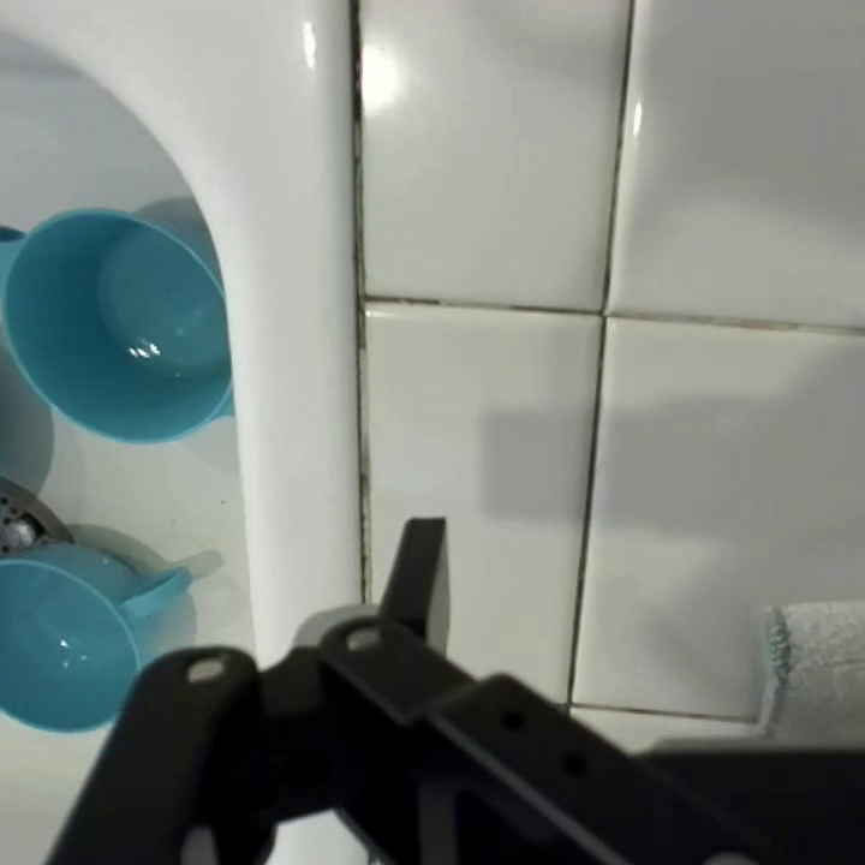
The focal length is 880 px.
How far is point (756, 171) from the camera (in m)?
0.188
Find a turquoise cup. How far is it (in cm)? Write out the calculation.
Pixel: (105, 280)
Opposite edges: (77, 210), (111, 438)
Apparent size = sqrt((111 - 77)^2 + (438 - 210)^2) = 231 px
Real size: about 9.2 cm
Distance = focal length * real size / apparent size = 880 * 9.2 / 231 = 35.0 cm
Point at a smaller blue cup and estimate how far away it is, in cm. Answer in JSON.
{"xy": [57, 628], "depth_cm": 47.0}
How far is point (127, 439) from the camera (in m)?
0.367
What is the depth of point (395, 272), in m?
0.201
